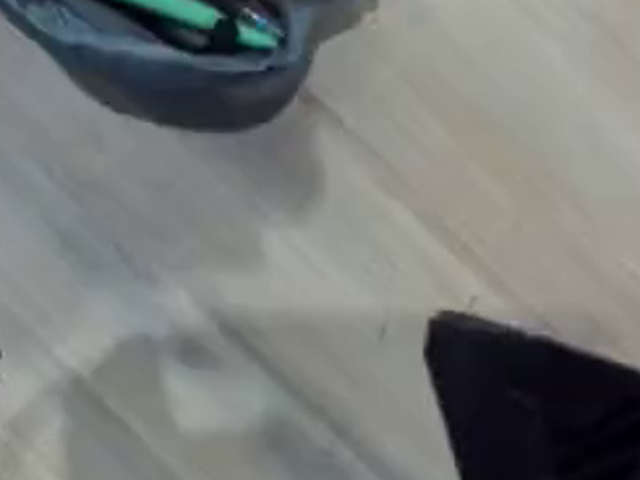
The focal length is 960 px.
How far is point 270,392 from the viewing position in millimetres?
393

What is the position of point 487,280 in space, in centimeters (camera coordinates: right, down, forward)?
(6.7, 1.7, 40.3)

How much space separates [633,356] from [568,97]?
0.109 metres

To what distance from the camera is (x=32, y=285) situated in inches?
15.07

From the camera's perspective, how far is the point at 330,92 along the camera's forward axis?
39.7 cm

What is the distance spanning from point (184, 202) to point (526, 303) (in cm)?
14.6

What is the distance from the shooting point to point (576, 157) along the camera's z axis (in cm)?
40.7

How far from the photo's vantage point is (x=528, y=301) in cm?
40.4

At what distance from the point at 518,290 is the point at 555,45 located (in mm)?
101

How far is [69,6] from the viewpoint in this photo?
13.15 inches

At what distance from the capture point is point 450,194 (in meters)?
0.402

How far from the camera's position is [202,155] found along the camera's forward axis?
0.391 metres

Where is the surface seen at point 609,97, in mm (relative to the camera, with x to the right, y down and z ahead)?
(116, -58, 409)

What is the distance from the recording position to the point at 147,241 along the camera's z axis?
15.28 inches

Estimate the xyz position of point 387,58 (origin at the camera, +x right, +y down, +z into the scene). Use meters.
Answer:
(0.027, -0.074, 0.399)

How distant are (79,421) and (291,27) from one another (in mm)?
179

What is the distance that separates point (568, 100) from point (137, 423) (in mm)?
221

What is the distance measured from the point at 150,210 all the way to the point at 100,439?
0.097m
